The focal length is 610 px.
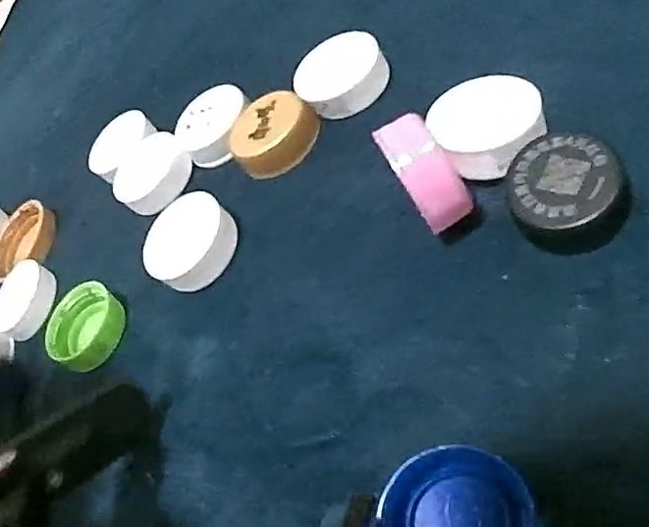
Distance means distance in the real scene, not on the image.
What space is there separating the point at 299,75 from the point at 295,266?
71 mm

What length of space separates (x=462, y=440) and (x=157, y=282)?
12.1cm

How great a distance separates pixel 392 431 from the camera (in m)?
0.135

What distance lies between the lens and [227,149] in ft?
0.700

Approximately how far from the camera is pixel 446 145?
0.150m

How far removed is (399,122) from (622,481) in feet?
0.325

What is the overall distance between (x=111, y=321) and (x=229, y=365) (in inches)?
2.10

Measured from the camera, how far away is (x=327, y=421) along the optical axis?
0.145 meters

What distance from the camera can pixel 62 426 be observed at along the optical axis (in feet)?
0.460

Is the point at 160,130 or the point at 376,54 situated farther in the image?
the point at 160,130

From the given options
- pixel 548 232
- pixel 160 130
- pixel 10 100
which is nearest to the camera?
pixel 548 232

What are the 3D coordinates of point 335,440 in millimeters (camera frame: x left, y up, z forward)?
(-2, -42, 141)

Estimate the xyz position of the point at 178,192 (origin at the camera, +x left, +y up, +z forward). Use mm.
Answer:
(54, 27, 218)

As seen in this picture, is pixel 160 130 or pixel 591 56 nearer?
pixel 591 56

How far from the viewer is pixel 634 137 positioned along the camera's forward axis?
0.141 m

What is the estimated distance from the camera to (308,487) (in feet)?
0.455

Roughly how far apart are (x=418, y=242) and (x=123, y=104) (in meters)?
0.192

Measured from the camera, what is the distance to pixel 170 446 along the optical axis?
6.54 inches

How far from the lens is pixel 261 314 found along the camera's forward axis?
0.564 ft

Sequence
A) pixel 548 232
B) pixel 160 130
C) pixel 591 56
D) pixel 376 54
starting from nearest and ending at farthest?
pixel 548 232, pixel 591 56, pixel 376 54, pixel 160 130

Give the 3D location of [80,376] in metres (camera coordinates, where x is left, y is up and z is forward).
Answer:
(0.089, -0.036, 0.201)

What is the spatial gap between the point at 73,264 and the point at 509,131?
178 mm
